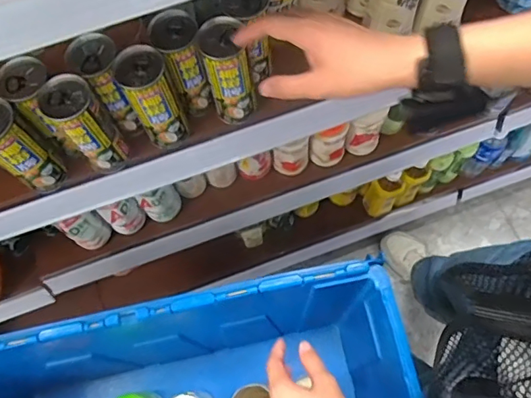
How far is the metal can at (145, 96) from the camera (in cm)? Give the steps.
Edges: (123, 49), (178, 144)
True size ≈ 12.6 cm
Apparent size = sqrt((178 - 123)^2 + (144 - 49)^2) = 110 px
Focal length ≈ 490 px
Depth = focal length * true size / apparent size = 490 * 12.6 / 110 = 56.1 cm
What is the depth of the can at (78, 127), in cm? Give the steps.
Edges: (48, 79), (115, 170)
True size ≈ 12.7 cm
Apparent size = sqrt((115 - 48)^2 + (170 - 79)^2) = 113 px
Depth = focal length * true size / apparent size = 490 * 12.7 / 113 = 55.1 cm
